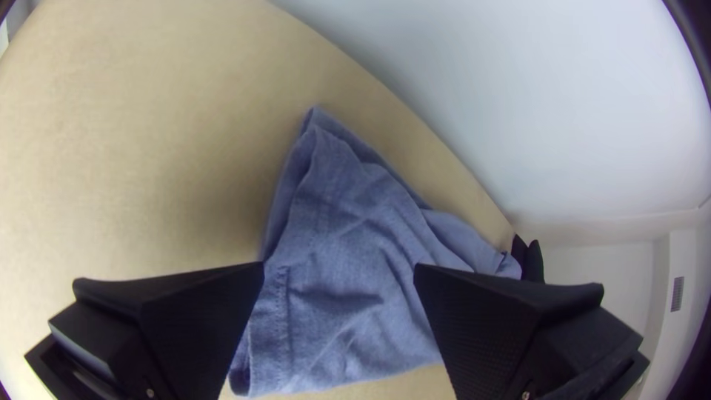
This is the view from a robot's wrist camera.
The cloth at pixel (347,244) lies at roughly 158 mm from the camera.
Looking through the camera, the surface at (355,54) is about 320 mm away.
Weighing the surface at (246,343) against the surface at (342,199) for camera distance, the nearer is the surface at (246,343).
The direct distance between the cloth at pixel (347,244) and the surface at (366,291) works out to 38 mm.
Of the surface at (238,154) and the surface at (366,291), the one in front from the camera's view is the surface at (238,154).
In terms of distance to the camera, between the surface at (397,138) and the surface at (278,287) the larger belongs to the surface at (397,138).
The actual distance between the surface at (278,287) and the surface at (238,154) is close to 76 mm.
